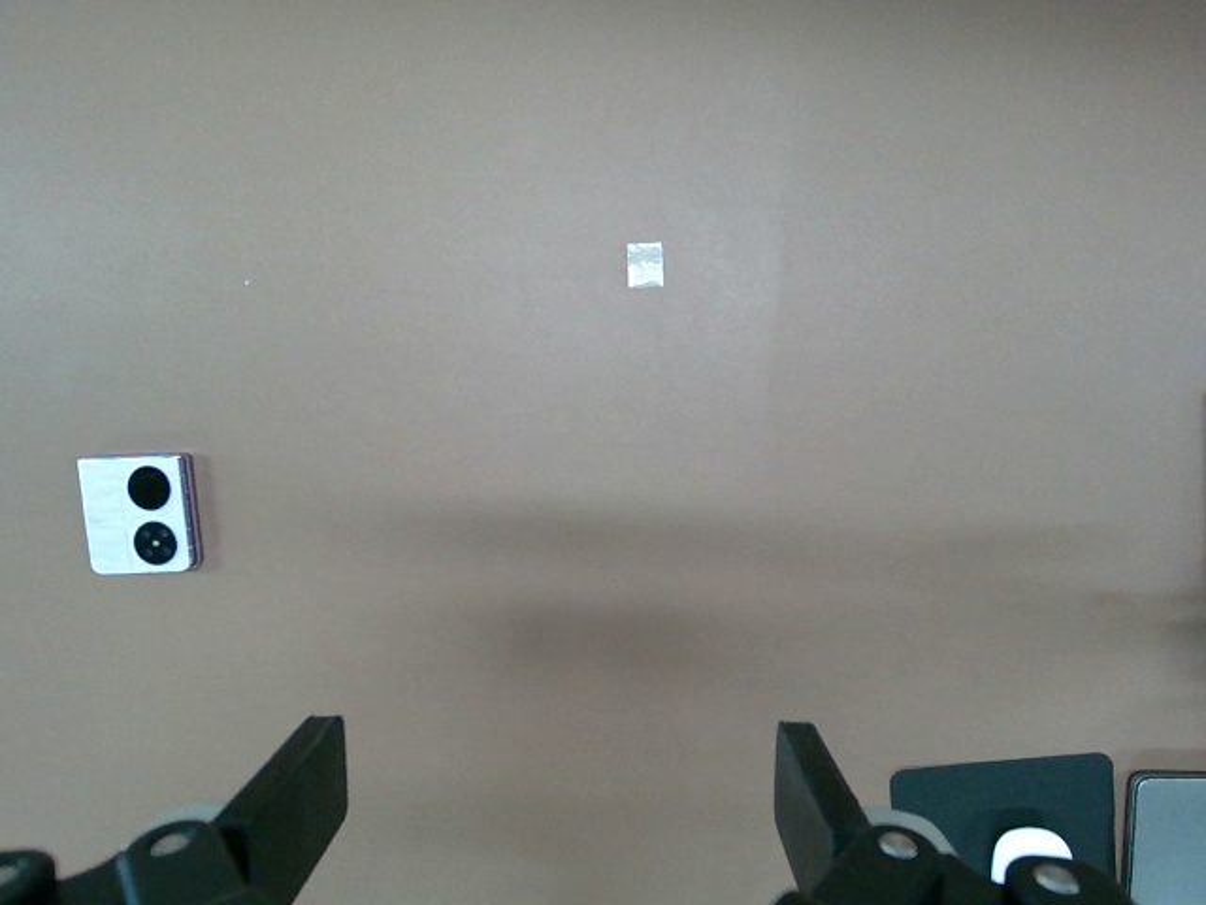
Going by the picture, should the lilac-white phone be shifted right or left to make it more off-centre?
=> left
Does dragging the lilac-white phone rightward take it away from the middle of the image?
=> no
